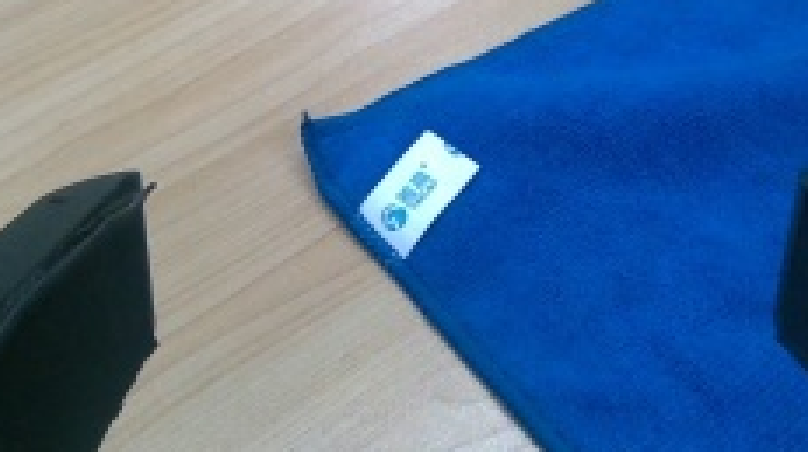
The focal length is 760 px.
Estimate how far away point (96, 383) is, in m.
0.08
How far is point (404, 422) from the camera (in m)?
0.19
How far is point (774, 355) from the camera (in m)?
0.20
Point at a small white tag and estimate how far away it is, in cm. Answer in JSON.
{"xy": [428, 173], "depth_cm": 22.8}
